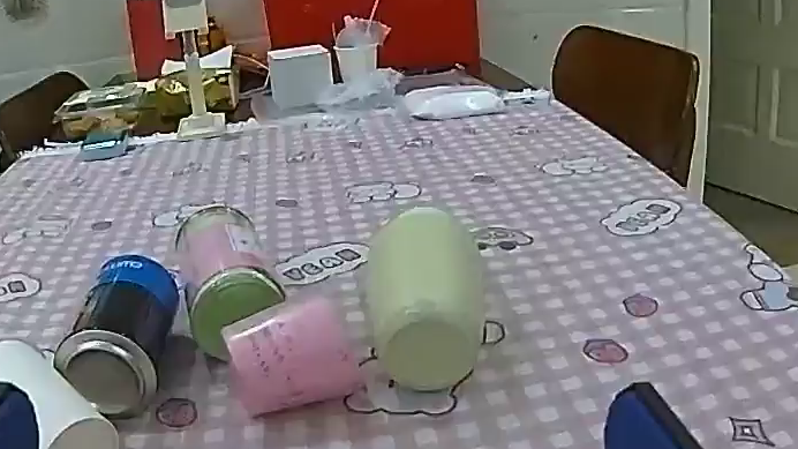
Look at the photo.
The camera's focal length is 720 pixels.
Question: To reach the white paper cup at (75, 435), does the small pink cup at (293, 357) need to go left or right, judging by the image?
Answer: left

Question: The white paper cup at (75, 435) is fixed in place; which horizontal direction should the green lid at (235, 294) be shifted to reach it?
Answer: left

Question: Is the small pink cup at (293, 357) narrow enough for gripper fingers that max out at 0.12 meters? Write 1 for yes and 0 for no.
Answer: 1

